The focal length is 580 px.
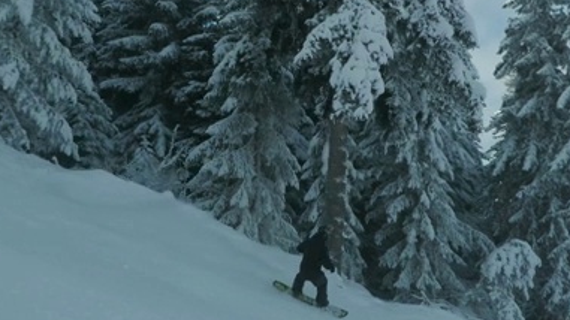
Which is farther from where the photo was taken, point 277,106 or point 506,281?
point 277,106

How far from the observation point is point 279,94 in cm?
1823

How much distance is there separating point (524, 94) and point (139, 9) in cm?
1545

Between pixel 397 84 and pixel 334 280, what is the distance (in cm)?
507

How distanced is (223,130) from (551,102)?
11.8 meters

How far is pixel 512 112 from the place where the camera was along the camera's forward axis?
70.4 ft

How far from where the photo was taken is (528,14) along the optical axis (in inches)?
840

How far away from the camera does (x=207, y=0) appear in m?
23.8

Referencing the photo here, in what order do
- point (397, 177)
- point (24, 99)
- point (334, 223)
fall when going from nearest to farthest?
point (334, 223) → point (24, 99) → point (397, 177)

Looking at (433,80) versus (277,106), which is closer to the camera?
(433,80)

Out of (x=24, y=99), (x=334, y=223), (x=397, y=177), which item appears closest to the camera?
(x=334, y=223)

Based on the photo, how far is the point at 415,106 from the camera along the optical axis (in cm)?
1452

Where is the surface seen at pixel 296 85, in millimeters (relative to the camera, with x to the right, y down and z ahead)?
(303, -1856, 14408)

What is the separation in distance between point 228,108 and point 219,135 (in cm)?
122

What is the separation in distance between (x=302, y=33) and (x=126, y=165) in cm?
1015

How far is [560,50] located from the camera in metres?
21.0

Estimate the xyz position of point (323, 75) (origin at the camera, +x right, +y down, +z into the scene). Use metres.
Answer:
(0.93, -2.01, 13.68)

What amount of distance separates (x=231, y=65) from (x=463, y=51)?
20.8 ft

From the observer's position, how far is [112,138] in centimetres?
2327

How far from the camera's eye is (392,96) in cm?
1417

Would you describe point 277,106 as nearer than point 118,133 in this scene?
Yes

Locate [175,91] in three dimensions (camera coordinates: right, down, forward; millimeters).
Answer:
(-4126, -2586, 21948)

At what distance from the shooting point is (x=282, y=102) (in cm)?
1852
